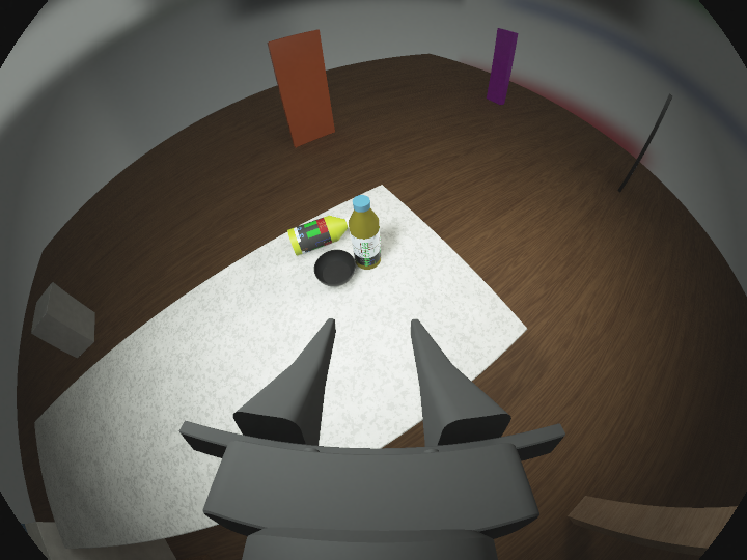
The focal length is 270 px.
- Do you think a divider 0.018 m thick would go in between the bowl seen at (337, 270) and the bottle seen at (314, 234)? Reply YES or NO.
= YES
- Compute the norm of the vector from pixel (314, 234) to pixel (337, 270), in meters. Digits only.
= 0.090
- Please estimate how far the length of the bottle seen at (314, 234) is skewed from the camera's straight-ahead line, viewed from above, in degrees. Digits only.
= 73
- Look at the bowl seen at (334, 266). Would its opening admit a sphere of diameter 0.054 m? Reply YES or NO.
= YES
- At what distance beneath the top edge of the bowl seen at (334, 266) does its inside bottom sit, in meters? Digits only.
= 0.024
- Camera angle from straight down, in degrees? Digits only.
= 31
